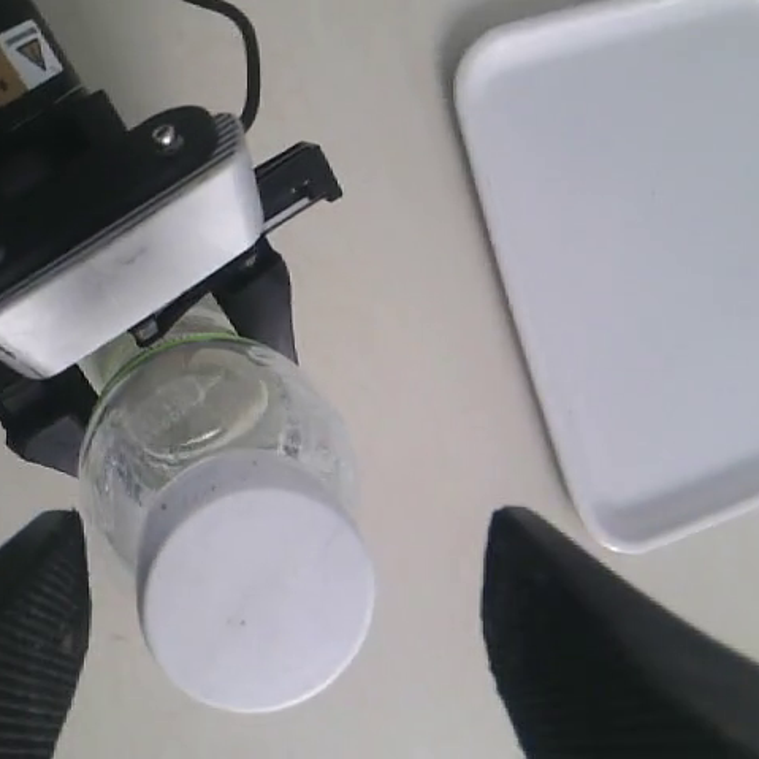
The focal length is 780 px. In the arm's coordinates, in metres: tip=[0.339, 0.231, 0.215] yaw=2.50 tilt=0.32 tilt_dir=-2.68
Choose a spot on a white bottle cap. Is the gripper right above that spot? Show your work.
White bottle cap: pixel (255, 602)
Going straight down, the gripper lands at: (284, 557)
Gap right in the picture ≈ -0.004 m
Gap up in the picture ≈ -0.007 m
Picture right, in the arm's axes = (cos(yaw), sin(yaw)) = (cos(2.50), sin(2.50)) = (-0.801, 0.598)
Picture up, in the arm's axes = (-sin(yaw), cos(yaw)) = (-0.598, -0.801)
Move = gap right × picture right + gap up × picture up = -0.004 × (-0.801, 0.598) + (-0.007) × (-0.598, -0.801) = (0.007, 0.003) m
Target = tip + move = (0.339, 0.231) + (0.007, 0.003) = (0.346, 0.234) m
Distance to move = √(0.007² + 0.003²) = 0.008 m
Lined up (within 0.02 m)? 0.008 < 0.02, so yes
